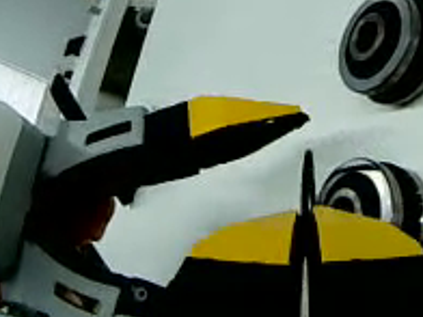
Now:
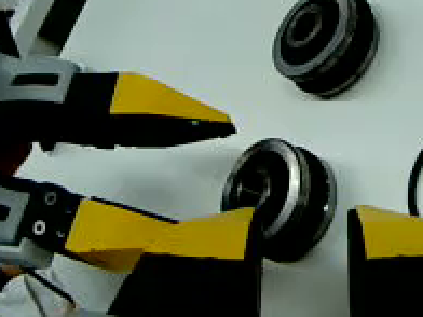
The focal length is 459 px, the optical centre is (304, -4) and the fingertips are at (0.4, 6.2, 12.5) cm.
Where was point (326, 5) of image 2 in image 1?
[386, 10]
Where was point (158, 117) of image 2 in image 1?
[236, 126]
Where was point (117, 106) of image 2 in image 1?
[196, 128]
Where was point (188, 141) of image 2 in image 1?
[267, 141]
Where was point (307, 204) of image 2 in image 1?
[402, 220]
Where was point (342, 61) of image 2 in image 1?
[412, 66]
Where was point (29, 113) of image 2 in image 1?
[107, 163]
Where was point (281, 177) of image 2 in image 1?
[371, 198]
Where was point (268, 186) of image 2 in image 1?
[358, 208]
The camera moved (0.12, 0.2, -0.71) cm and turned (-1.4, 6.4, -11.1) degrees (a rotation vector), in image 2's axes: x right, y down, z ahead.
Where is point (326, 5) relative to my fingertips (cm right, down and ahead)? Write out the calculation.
In image 1: (386, 10)
Lens distortion: small
Without the rotation = (386, 10) rotated by (1.4, -6.4, 11.1) degrees = (331, 9)
Parallax in x = 331 - 326 = 5 px, too small to triangulate
Estimated depth: about 17.8 cm
Right of the camera = (x - centre x) * depth / focal length = (326 - 304) * 17.8 / 459 = 0.9 cm
Down from the camera = (y - centre y) * depth / focal length = (5 - (-4)) * 17.8 / 459 = 0.3 cm
Offset = (right, down, depth) - fingertips = (0.9, 0.3, 17.8) - (0.4, 6.2, 12.5) = (0.5, -5.9, 5.3) cm
Would the fingertips close on that exact spot? no
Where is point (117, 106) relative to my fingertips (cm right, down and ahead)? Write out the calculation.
In image 1: (196, 128)
Lens distortion: too large to triangulate
Estimated depth: about 15.2 cm
Right of the camera: about -6.7 cm
Down from the camera: about 4.0 cm
Offset = (right, down, depth) - fingertips = (-6.7, 4.0, 15.2) - (0.4, 6.2, 12.5) = (-7.1, -2.2, 2.7) cm
Would the fingertips close on that exact spot? no
